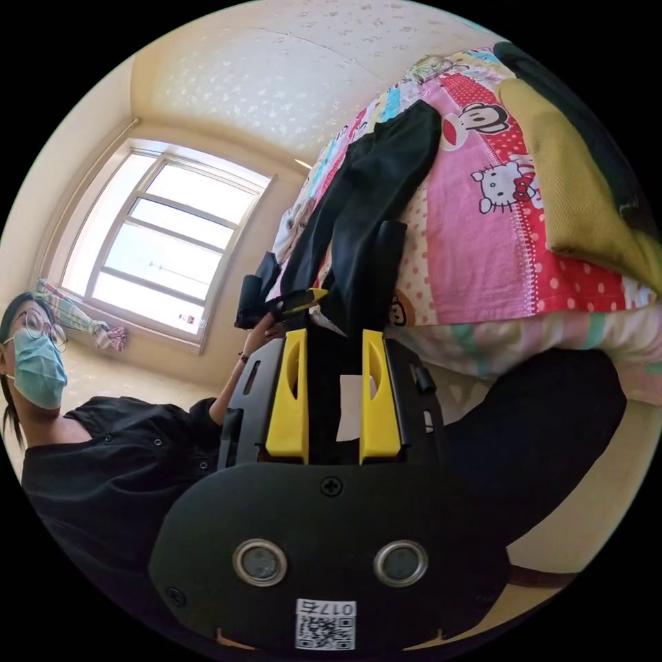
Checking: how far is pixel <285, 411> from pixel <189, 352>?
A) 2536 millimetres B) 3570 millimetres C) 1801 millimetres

C)

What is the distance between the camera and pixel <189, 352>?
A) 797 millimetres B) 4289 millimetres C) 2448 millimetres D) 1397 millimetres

D)

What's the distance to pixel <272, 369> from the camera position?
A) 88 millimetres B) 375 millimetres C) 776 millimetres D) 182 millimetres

A)

